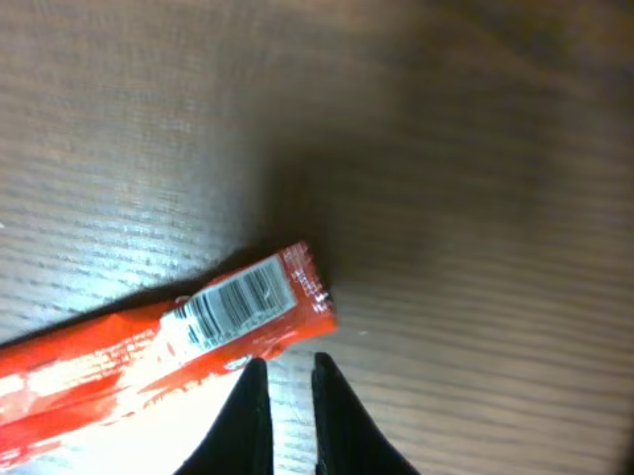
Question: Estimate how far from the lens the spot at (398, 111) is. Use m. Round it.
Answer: The spot at (398, 111) sits about 0.12 m away.

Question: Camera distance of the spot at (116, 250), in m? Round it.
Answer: Around 0.12 m.

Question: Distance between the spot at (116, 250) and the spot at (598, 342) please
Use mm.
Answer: It comes to 144 mm.

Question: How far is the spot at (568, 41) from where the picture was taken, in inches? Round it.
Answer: It's roughly 5 in from the lens.

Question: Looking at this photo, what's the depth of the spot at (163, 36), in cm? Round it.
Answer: It's 11 cm away.

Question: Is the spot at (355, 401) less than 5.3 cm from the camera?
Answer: no

